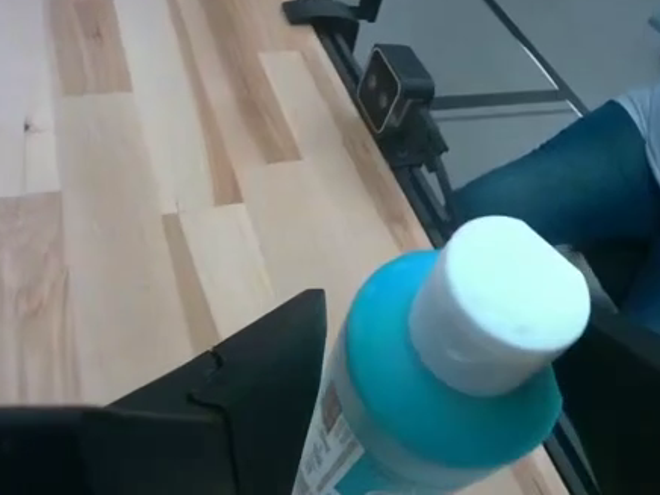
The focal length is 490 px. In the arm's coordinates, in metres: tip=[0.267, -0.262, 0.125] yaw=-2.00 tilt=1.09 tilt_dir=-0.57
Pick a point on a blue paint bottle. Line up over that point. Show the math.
Blue paint bottle: at (429, 395)
Going straight down, the gripper lands at: (446, 313)
Error right in the picture ≈ -0.006 m
Error up in the picture ≈ -0.021 m
Picture right, in the arm's axes = (cos(yaw), sin(yaw)) = (cos(-2.00), sin(-2.00)) = (-0.416, -0.909)
Picture up, in the arm's axes = (-sin(yaw), cos(yaw)) = (0.909, -0.416)
Move = error right · picture right + error up · picture up = -0.006 · (-0.416, -0.909) + (-0.021) · (0.909, -0.416) = (-0.017, 0.014) m
New position = tip + move = (0.267, -0.262) + (-0.017, 0.014) = (0.250, -0.248) m
Distance to move = √((-0.017)² + 0.014²) = 0.022 m
Lined up before the move (within 0.02 m)? 0.022 ≥ 0.02, so no
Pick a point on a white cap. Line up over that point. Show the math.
White cap: at (503, 286)
Going straight down, the gripper lands at: (446, 313)
Error right in the picture ≈ 0.001 m
Error up in the picture ≈ -0.011 m (as if seen from straight overhead; perspective puts the point's pixel above the landing spot)
Picture right, in the arm's axes = (cos(yaw), sin(yaw)) = (cos(-2.00), sin(-2.00)) = (-0.416, -0.909)
Picture up, in the arm's axes = (-sin(yaw), cos(yaw)) = (0.909, -0.416)
Move = error right · picture right + error up · picture up = 0.001 · (-0.416, -0.909) + (-0.011) · (0.909, -0.416) = (-0.010, 0.004) m
New position = tip + move = (0.267, -0.262) + (-0.010, 0.004) = (0.257, -0.258) m
Distance to move = √((-0.010)² + 0.004²) = 0.011 m
Lined up before the move (within 0.02 m)? 0.011 < 0.02, so yes
